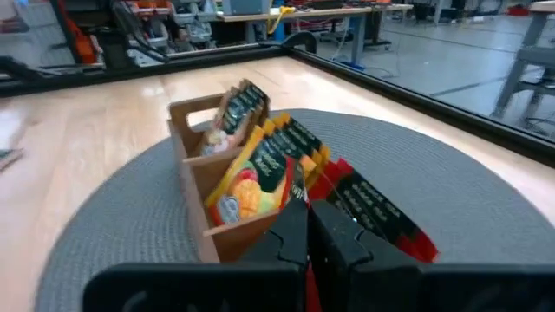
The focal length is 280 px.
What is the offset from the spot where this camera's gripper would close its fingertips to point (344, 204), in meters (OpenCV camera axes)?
(0.021, 0.004, 0.023)

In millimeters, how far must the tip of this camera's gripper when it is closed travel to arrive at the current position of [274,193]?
61

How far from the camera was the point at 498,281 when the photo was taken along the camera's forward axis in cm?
3.5

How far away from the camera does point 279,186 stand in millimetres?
169

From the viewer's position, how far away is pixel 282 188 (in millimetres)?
167

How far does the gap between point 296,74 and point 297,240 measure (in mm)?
526

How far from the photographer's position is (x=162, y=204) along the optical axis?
9.56 inches

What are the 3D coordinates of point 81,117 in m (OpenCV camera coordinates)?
(-0.286, -0.058, 0.404)

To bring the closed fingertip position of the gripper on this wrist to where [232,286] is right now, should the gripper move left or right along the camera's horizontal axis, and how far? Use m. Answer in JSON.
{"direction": "left", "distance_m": 0.016}

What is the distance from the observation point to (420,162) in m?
0.291

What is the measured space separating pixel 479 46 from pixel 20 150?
471.6 cm

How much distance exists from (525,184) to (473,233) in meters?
0.101

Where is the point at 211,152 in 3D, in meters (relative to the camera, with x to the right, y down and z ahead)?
(-0.056, -0.004, 0.237)

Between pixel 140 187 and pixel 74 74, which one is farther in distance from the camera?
pixel 74 74

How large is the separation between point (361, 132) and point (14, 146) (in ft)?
1.384

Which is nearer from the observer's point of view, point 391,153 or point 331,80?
point 391,153

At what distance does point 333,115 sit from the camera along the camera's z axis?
0.390 m

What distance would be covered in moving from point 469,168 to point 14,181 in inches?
17.92

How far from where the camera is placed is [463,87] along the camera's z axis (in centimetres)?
260.3

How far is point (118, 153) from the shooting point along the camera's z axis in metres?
0.317

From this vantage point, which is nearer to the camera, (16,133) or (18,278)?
(18,278)

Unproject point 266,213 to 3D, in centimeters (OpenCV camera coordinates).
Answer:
(-0.6, 3.2, 15.8)

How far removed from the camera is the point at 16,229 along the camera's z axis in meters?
0.223

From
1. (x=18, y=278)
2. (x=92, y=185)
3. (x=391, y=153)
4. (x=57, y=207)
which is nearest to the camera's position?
(x=18, y=278)

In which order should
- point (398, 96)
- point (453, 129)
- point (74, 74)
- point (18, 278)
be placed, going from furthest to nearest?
1. point (74, 74)
2. point (398, 96)
3. point (453, 129)
4. point (18, 278)

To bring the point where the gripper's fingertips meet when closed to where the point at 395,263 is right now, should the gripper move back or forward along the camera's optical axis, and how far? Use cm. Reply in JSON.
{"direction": "back", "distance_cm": 5.0}

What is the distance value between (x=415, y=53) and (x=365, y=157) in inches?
159.31
